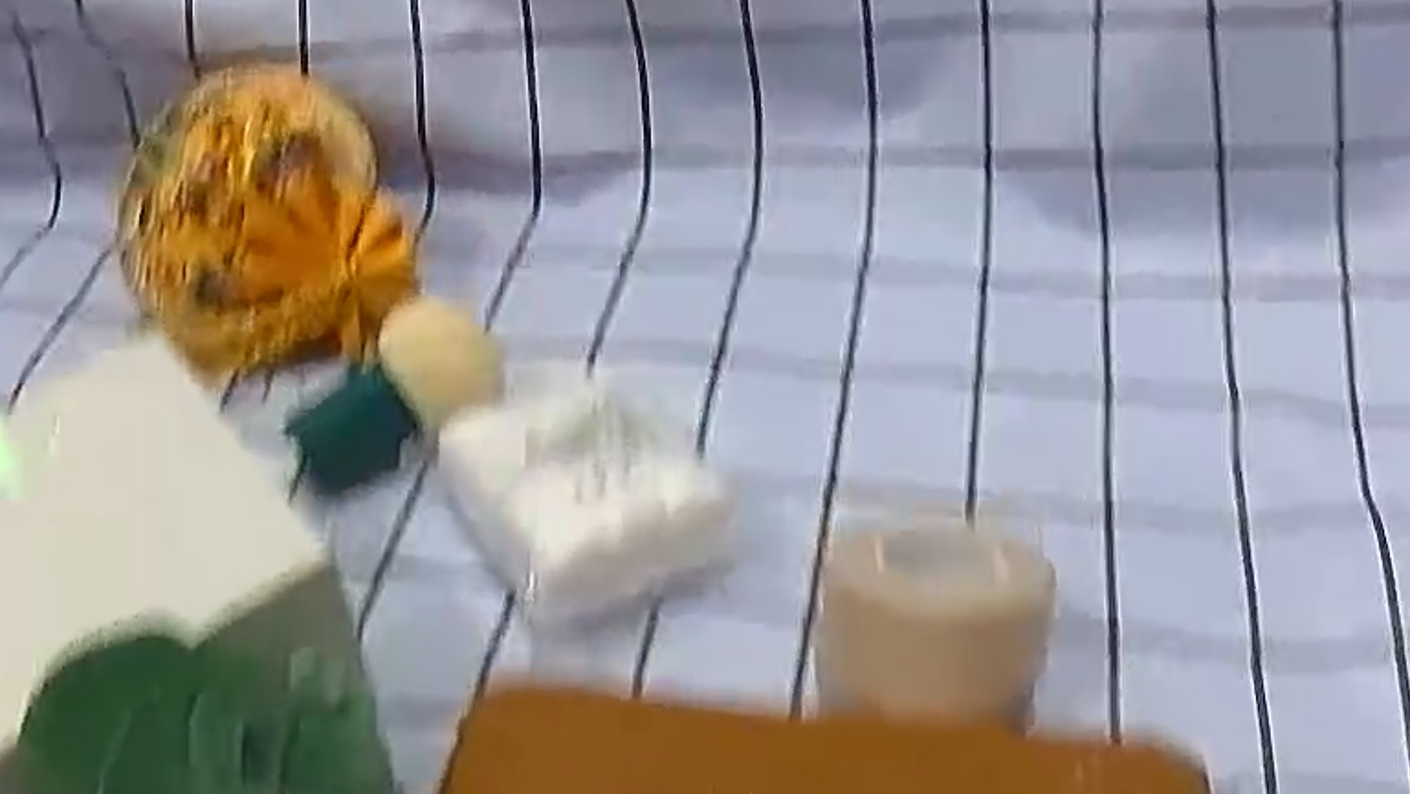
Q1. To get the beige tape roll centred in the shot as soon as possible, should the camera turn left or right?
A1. Right

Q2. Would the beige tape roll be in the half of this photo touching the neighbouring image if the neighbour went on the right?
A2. Yes

